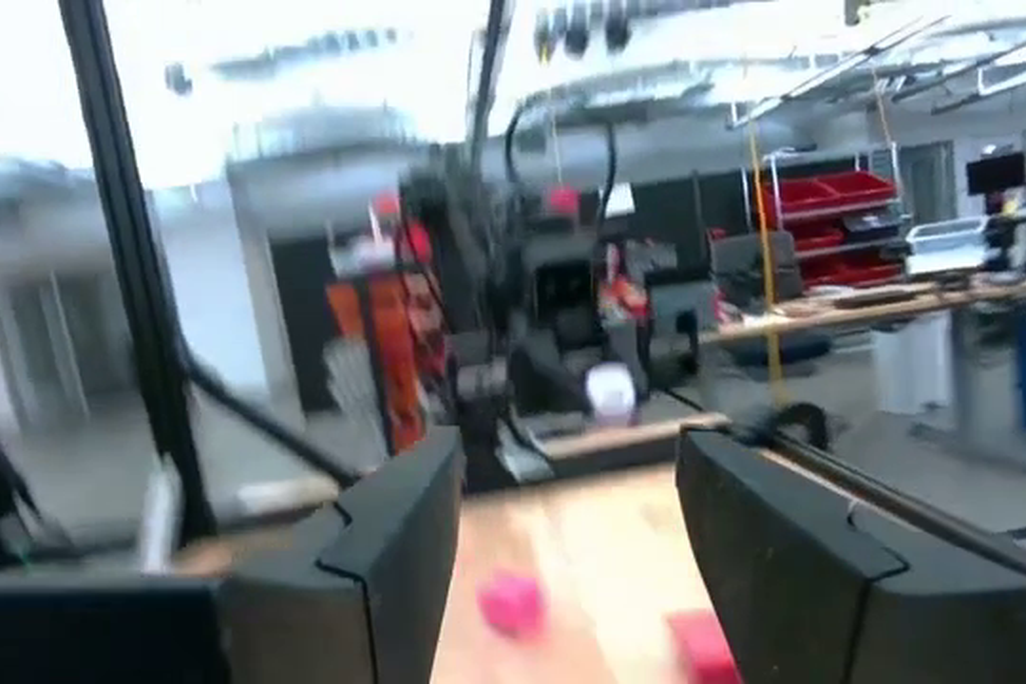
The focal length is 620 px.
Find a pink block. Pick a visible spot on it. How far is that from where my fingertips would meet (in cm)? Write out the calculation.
Where the fingertips would meet: pixel (568, 450), depth ≈ 10.9 cm
Pink block: pixel (512, 597), depth ≈ 46.8 cm
Forward = object depth - fingertip depth = 46.8 - 10.9 = 35.9 cm
Right of the fingertips ≈ -0.8 cm
Down from the fingertips ≈ 17.4 cm
Distance = √(forward² + right² + down²) = √(35.9² + (-0.8)² + 17.4²) = 39.9 cm
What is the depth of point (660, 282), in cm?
232.7
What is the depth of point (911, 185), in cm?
478.4
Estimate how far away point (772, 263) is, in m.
2.748
